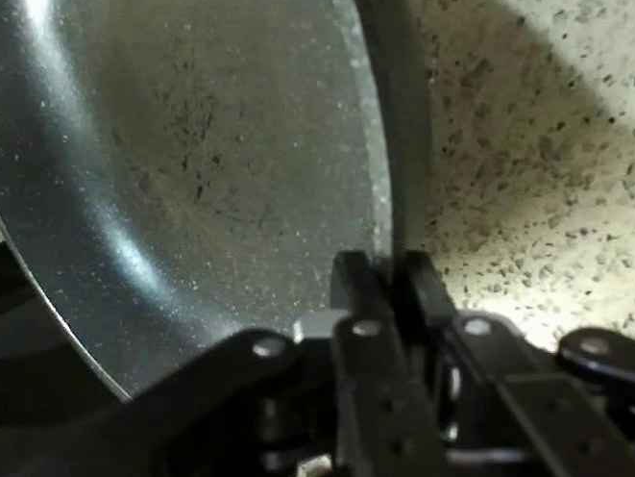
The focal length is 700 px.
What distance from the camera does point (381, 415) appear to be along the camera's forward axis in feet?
0.319

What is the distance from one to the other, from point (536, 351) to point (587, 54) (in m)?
0.156

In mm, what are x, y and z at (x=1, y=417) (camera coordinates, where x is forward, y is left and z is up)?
(337, 156, -89)

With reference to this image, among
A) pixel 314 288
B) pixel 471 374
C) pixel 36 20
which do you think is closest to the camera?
pixel 471 374

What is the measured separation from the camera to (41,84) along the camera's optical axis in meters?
0.270

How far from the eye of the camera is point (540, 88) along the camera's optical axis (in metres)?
0.261

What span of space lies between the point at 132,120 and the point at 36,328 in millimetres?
169

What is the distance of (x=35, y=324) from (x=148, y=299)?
13.8cm

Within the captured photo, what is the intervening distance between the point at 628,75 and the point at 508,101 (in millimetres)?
40

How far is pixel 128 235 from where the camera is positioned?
0.279 m

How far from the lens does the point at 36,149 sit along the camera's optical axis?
0.277 m

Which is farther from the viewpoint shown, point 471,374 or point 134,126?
point 134,126

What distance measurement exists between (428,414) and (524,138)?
18.8 cm

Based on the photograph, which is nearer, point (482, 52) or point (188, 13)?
point (188, 13)

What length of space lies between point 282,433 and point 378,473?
0.039 m

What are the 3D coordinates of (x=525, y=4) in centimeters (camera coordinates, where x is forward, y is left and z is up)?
(25.7, -7.3, 8.3)

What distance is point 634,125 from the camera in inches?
9.69

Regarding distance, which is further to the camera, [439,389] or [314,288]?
[314,288]

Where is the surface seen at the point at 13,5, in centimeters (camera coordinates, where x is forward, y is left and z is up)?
(25.7, 11.4, 8.8)

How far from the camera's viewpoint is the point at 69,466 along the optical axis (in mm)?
90

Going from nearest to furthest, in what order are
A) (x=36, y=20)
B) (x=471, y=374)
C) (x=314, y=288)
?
(x=471, y=374) → (x=314, y=288) → (x=36, y=20)

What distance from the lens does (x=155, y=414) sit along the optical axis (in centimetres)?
10.1

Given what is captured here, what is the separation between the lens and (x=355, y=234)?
19.9 centimetres
